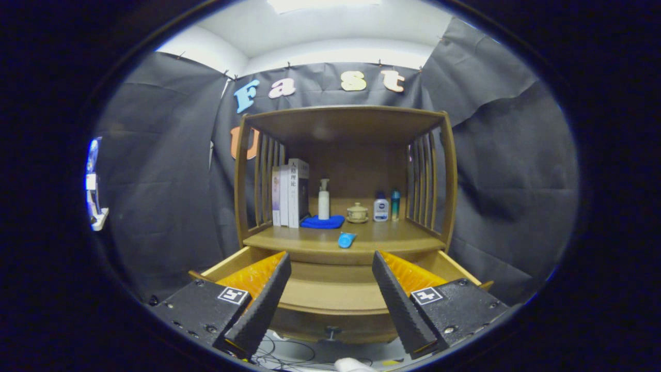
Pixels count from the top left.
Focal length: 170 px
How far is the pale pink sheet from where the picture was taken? I don't see any pale pink sheet in this image.
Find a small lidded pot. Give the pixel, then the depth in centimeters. [357, 213], 62.4 cm
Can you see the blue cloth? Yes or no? yes
